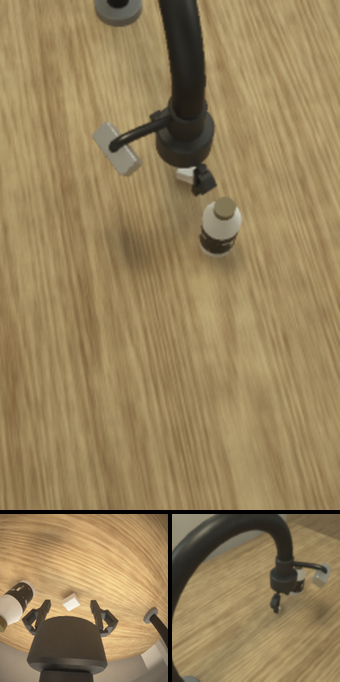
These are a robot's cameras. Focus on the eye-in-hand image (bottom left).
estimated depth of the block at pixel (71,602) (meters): 0.20
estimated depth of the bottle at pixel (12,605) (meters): 0.10
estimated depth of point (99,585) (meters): 0.21
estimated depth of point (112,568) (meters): 0.19
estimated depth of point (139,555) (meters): 0.18
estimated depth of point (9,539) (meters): 0.11
